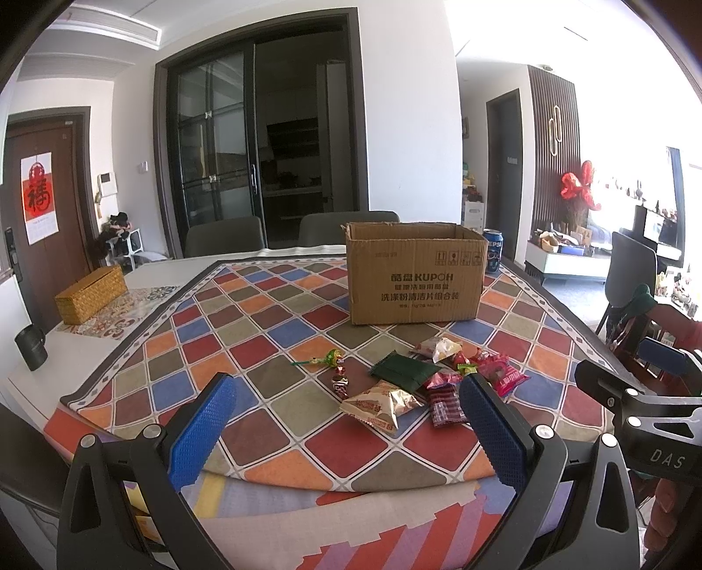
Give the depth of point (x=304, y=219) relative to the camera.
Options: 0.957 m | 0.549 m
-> 0.957 m
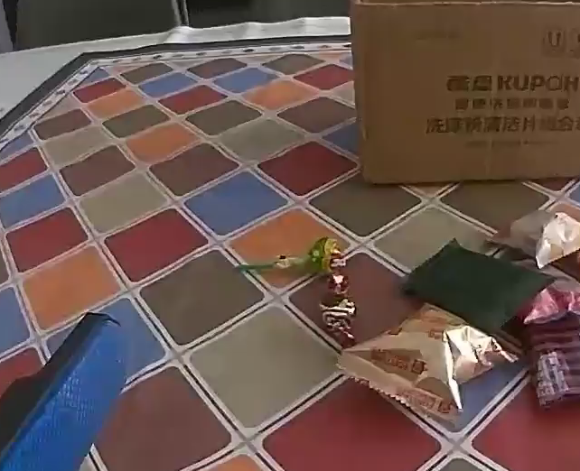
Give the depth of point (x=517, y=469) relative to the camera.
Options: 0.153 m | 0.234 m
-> 0.234 m
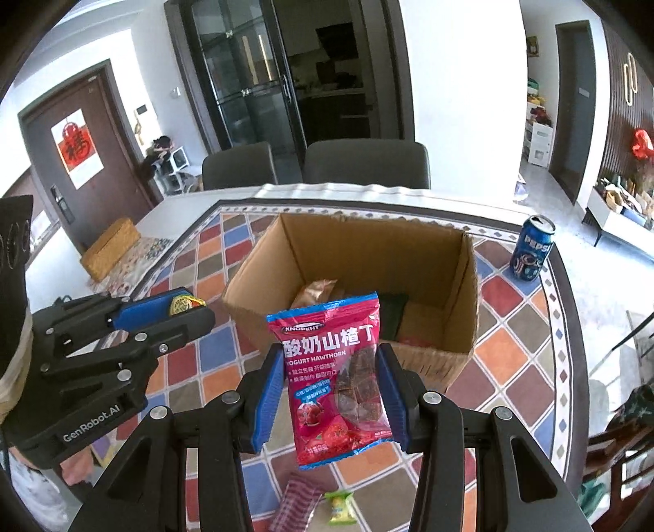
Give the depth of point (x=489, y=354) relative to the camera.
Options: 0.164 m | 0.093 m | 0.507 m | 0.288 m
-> 0.288 m
